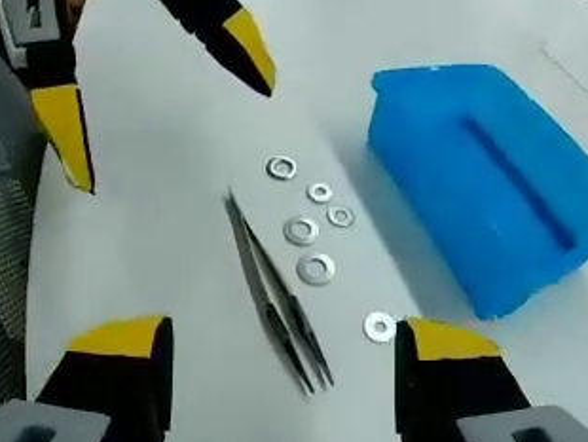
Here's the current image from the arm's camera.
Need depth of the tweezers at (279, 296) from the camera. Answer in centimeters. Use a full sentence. The range from the camera to the tweezers at (279, 296) is 20.0 cm.
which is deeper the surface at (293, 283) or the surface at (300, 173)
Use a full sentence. Of the surface at (293, 283) and the surface at (300, 173), the camera is farther from the surface at (300, 173).
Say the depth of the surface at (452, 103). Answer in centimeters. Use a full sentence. The camera sees the surface at (452, 103) at a depth of 28.5 cm.
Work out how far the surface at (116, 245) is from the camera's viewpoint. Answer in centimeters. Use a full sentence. The z-distance from the camera to the surface at (116, 245) is 20.5 cm.
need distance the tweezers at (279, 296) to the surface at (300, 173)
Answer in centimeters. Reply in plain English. Straight-line distance, the tweezers at (279, 296) to the surface at (300, 173): 8.8 cm.
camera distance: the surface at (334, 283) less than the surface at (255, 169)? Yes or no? Yes.
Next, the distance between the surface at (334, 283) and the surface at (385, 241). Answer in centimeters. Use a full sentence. The surface at (334, 283) and the surface at (385, 241) are 4.2 cm apart.
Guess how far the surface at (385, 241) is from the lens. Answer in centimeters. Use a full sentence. From the lens, the surface at (385, 241) is about 22.7 cm away.
